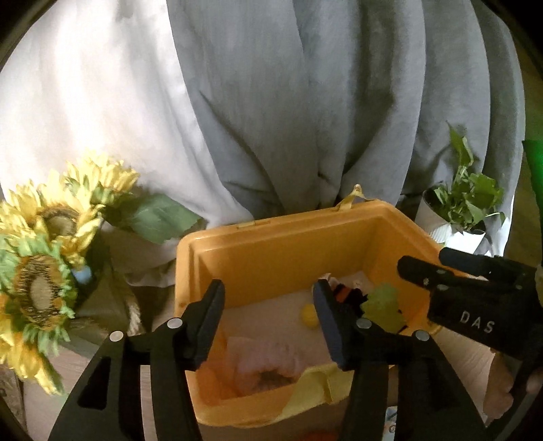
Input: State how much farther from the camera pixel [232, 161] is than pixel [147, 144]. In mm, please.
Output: 117 mm.
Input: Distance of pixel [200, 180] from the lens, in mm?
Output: I'd estimate 261 mm.
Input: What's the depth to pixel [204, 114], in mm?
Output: Its depth is about 257 mm.
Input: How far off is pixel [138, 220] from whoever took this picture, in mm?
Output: That's 198 mm.
